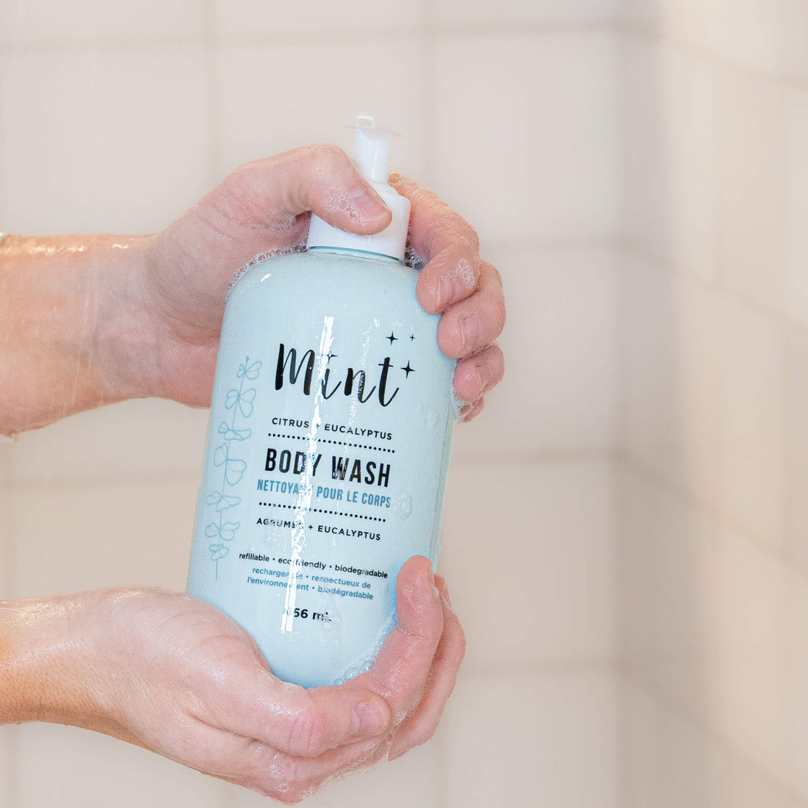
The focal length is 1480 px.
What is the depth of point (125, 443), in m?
0.773
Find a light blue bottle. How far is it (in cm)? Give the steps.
Location: (325, 443)
Edge pixels: (293, 681), (366, 120)
Size in pixels = √((366 - 293)² + (681 - 120)²) = 566 px
Actual size ≈ 19.6 cm
Distance = focal length × actual size / size in pixels = 1480 × 19.6 / 566 = 51.3 cm
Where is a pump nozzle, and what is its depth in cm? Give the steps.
Location: (377, 176)
Edge pixels: (363, 252), (374, 116)
Size in pixels = √((374 - 363)² + (252 - 116)²) = 136 px
Actual size ≈ 4.9 cm
Distance = focal length × actual size / size in pixels = 1480 × 4.9 / 136 = 53.3 cm
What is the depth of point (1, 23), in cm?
74.3
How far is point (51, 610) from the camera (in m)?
0.553
